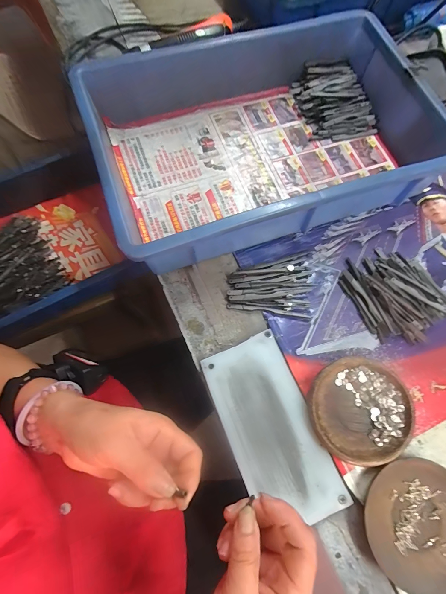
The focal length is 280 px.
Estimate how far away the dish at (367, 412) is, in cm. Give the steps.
Edges: (360, 356), (360, 467)
Real size ≈ 12.2 cm
Apparent size = 467 - 356 = 111 px
Depth = focal length * real size / apparent size = 280 * 12.2 / 111 = 30.8 cm
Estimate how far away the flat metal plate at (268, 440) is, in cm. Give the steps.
Edges: (229, 348), (314, 524)
Real size ≈ 21.2 cm
Apparent size = sqrt((314 - 229)^2 + (524 - 348)^2) = 195 px
Depth = focal length * real size / apparent size = 280 * 21.2 / 195 = 30.4 cm
